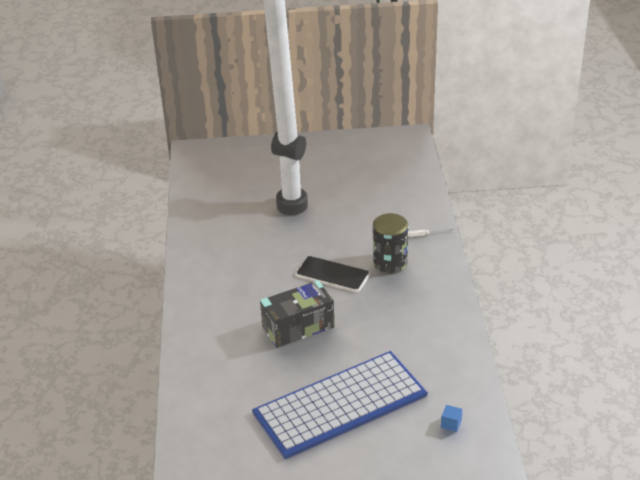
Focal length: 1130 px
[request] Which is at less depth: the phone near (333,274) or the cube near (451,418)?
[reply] cube
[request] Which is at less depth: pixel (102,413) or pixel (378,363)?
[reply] pixel (378,363)
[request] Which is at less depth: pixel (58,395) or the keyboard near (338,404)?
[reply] keyboard near (338,404)
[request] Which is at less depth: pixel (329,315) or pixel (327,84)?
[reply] pixel (329,315)
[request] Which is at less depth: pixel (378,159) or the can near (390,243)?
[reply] can near (390,243)
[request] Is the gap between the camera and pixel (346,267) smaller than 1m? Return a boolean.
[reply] False
